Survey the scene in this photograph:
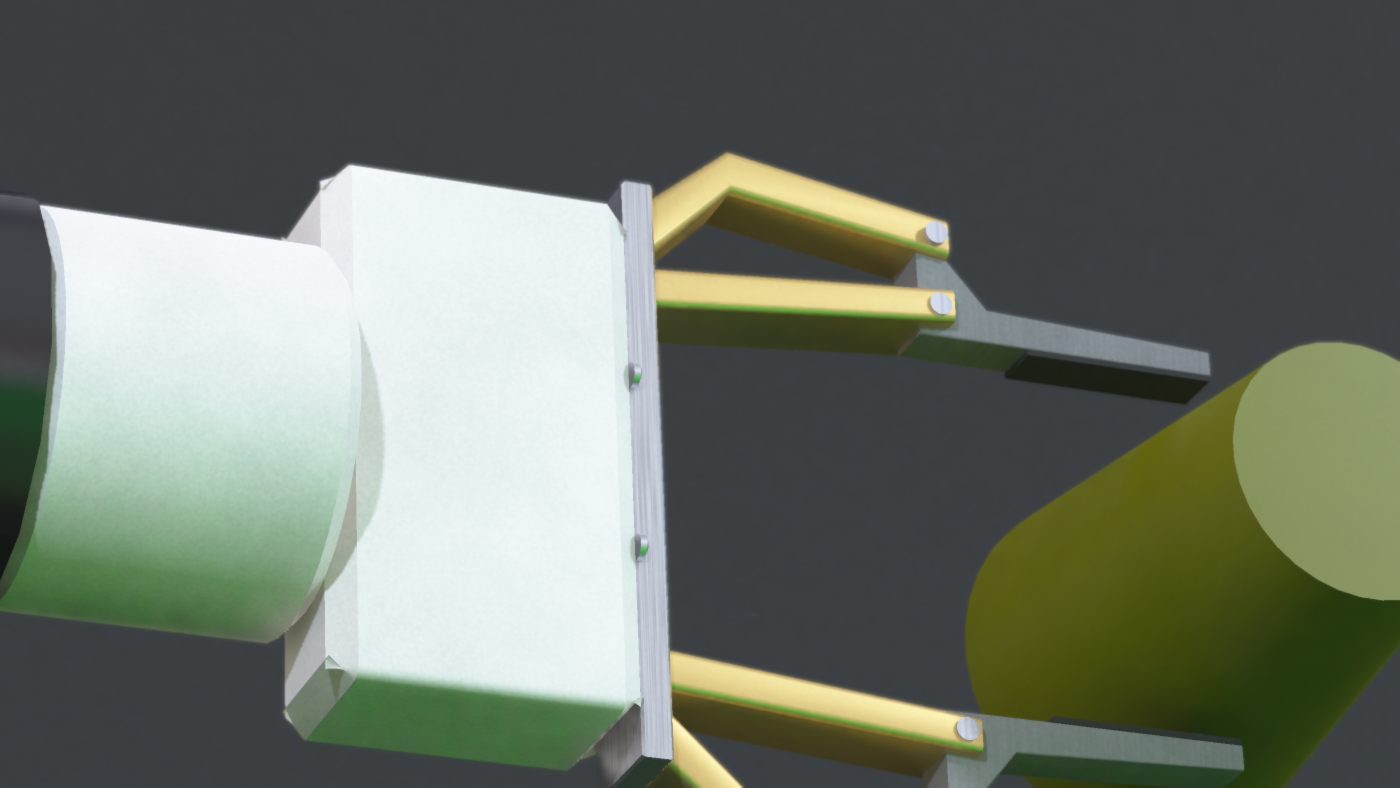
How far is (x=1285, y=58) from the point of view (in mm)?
2098

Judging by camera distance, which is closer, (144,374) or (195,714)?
(144,374)

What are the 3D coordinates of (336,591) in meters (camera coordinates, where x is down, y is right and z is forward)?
(0.034, -0.063, 1.007)

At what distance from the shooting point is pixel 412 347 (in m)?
1.03

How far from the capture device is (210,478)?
0.99m

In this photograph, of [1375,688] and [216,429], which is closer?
[216,429]

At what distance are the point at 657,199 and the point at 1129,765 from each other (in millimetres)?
135

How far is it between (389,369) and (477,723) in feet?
0.21

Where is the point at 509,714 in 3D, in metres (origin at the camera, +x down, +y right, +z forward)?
(0.056, -0.033, 1.016)

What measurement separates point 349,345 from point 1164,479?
6.35 inches

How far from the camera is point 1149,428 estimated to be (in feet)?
6.06

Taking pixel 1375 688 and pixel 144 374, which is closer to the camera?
pixel 144 374

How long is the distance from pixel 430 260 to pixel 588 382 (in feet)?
0.12

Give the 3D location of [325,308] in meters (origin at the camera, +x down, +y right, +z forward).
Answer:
(-0.015, -0.064, 1.006)

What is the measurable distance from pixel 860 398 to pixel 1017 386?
64 millimetres

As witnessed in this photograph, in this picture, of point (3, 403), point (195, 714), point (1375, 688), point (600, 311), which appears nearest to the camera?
point (3, 403)

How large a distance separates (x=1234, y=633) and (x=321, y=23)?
857 millimetres

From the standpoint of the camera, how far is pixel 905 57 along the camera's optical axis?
1996 millimetres

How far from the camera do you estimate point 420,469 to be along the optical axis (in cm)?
102.0

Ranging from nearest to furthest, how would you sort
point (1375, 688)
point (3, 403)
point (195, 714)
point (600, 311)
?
point (3, 403) → point (600, 311) → point (195, 714) → point (1375, 688)

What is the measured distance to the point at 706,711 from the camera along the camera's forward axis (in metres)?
1.04

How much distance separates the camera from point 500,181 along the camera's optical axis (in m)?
1.83

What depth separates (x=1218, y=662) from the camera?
106.9 cm
